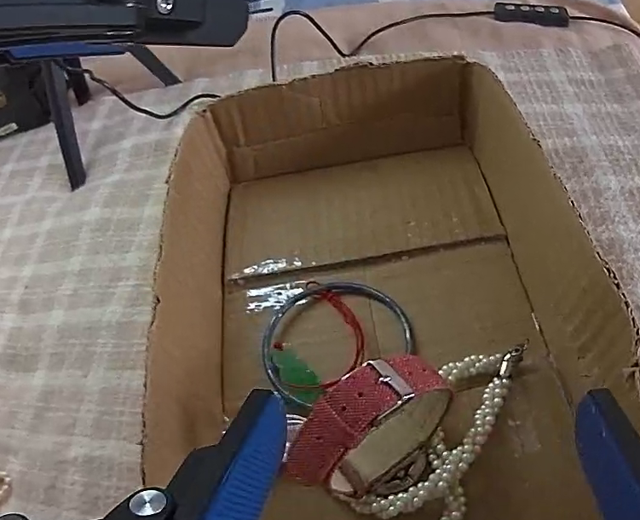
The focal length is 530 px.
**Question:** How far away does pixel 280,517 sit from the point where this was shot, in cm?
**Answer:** 19.8 centimeters

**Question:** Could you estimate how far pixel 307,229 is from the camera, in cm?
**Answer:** 29.2 centimeters

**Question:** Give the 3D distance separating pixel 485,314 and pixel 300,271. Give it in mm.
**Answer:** 97 millimeters

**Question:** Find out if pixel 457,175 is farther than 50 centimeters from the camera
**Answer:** no

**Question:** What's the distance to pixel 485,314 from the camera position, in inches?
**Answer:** 9.4 inches

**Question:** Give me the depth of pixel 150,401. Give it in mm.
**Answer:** 180 millimeters

